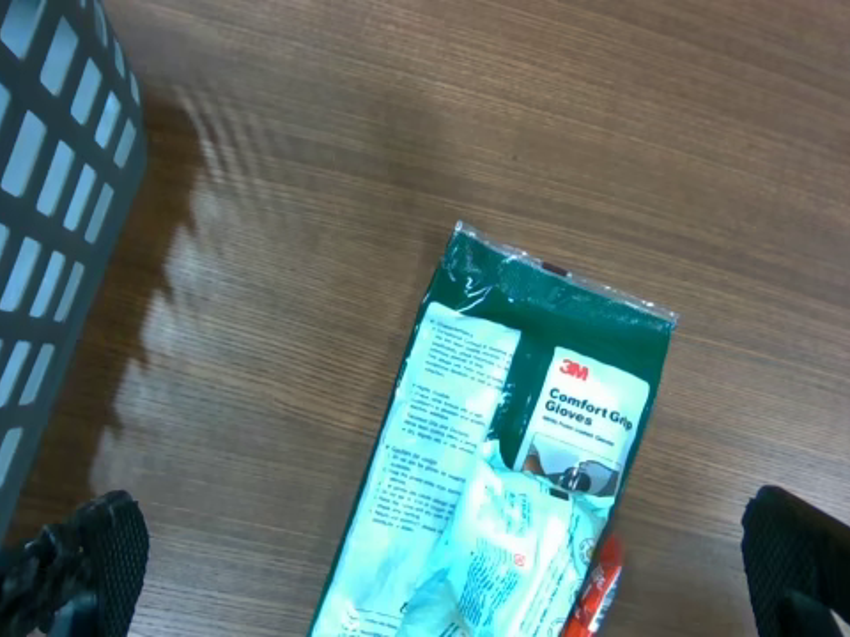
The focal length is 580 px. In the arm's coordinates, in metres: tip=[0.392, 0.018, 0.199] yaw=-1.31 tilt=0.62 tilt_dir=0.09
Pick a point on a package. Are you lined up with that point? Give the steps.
Package: pixel (528, 374)
Going straight down, the gripper lands at: (394, 444)
Error right in the image ≈ 0.068 m
Error up in the image ≈ 0.036 m
Image right, in the arm's axes = (cos(yaw), sin(yaw)) = (cos(-1.31), sin(-1.31)) = (0.258, -0.966)
Image up, in the arm's axes = (-sin(yaw), cos(yaw)) = (0.966, 0.258)
Move = error right × image right + error up × image up = 0.068 × (0.258, -0.966) + 0.036 × (0.966, 0.258) = (0.052, -0.056) m
New position = tip + move = (0.392, 0.018) + (0.052, -0.056) = (0.444, -0.038) m
Length of the move = √(0.052² + (-0.056)²) = 0.076 m
Lined up (within 0.02 m)? 0.076 ≥ 0.02, so no
